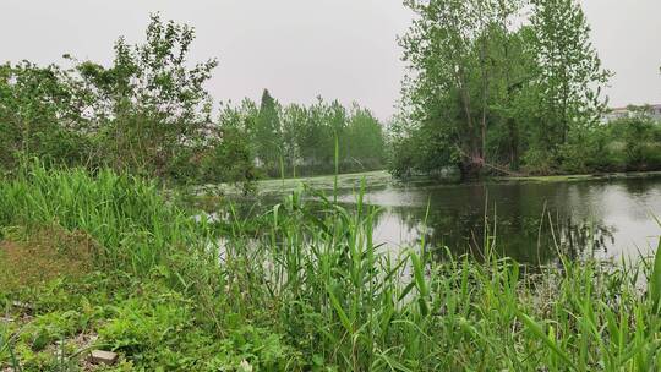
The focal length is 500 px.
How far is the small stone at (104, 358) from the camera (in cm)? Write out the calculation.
Edges: (88, 355), (117, 359)
True size: about 13.3 cm
Size in the image = sqrt((117 - 88)^2 + (359 - 355)^2) = 29 px
Distance = focal length * true size / size in the image = 500 * 13.3 / 29 = 229.3 cm
